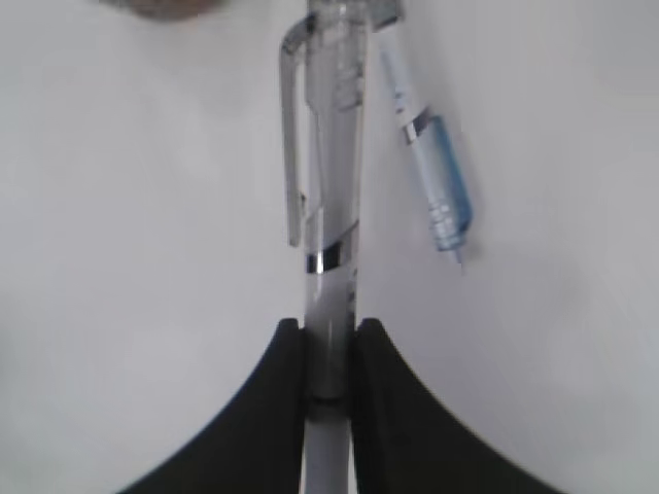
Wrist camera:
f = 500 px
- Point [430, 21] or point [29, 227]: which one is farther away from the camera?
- point [29, 227]
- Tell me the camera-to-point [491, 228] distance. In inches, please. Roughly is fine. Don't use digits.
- eight inches
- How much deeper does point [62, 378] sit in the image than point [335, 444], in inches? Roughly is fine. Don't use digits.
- five inches
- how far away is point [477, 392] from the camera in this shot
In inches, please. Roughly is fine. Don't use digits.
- eight inches
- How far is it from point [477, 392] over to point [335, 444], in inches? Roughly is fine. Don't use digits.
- five inches
